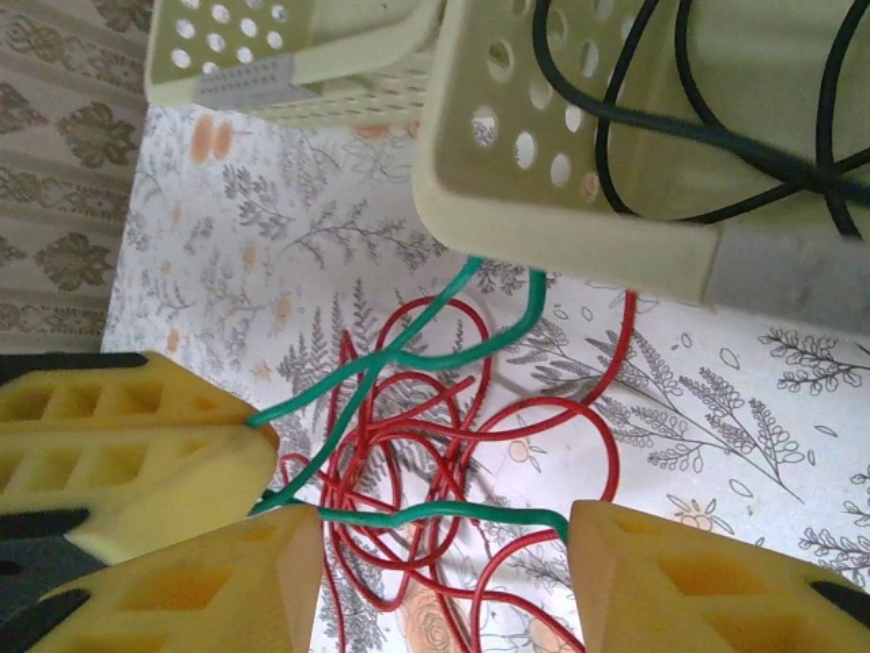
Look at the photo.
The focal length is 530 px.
(1) By how much, and which way, is the pale yellow basket at pixel 288,61 off to the side of the gripper?
Solution: Left: 49 millimetres.
(2) How far ahead, along the approach direction, is the pale yellow basket at pixel 288,61 from the gripper fingers?
Solution: 122 millimetres.
